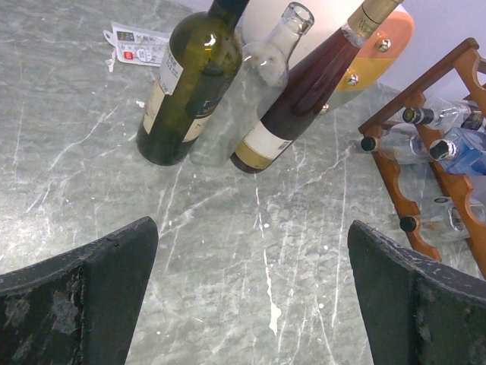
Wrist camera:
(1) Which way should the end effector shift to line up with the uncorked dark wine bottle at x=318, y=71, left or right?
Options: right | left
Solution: right
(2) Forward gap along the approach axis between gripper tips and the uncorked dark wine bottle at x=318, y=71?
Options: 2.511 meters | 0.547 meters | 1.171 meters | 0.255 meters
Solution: 0.255 meters
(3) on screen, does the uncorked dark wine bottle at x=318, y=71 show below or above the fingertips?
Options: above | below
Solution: above
